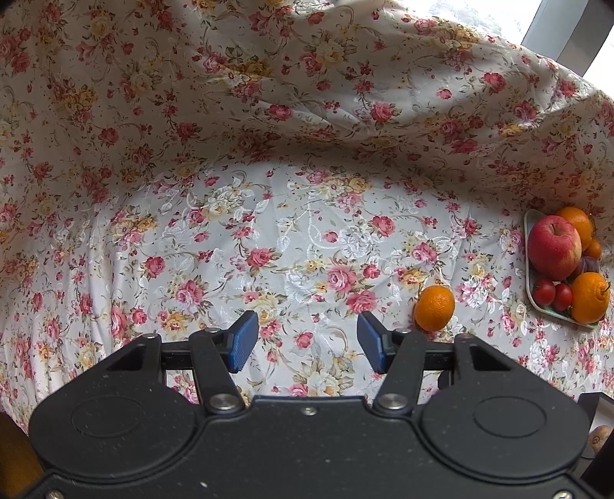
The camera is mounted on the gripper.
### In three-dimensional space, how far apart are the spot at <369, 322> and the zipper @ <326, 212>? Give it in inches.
I can't find the zipper in this picture.

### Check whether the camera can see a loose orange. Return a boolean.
true

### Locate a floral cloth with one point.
<269, 115>

